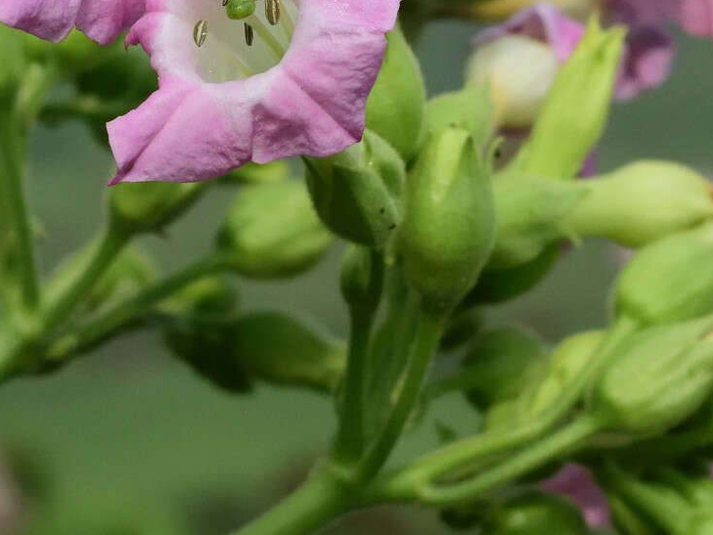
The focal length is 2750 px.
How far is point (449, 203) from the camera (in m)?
0.270
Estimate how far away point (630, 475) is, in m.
0.298
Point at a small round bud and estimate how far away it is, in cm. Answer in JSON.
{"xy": [447, 218], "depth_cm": 27.0}
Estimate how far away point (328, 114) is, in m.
0.238
